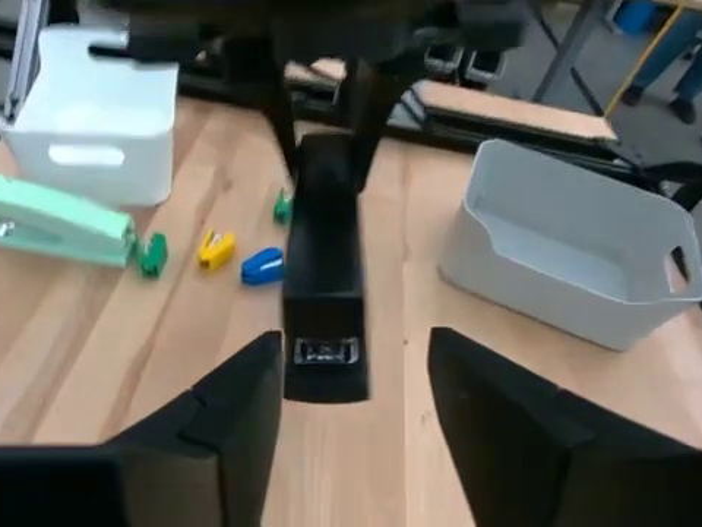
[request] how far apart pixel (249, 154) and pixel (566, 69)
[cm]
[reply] 232.1
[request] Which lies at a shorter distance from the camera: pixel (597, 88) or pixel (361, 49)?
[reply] pixel (361, 49)
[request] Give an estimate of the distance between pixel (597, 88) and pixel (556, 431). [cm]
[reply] 350.3
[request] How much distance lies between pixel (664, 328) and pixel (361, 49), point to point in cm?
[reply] 43.0
